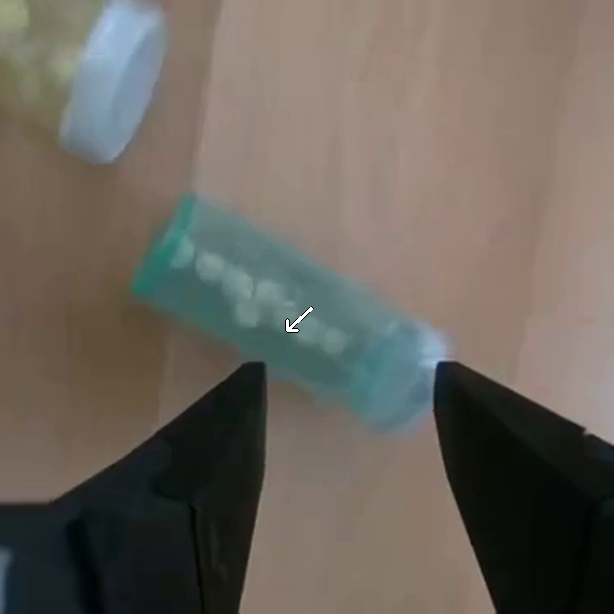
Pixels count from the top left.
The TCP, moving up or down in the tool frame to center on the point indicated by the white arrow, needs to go 0.5 in up.
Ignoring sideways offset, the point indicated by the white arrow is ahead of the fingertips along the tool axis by 0.3 in.
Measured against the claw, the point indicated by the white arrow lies left.
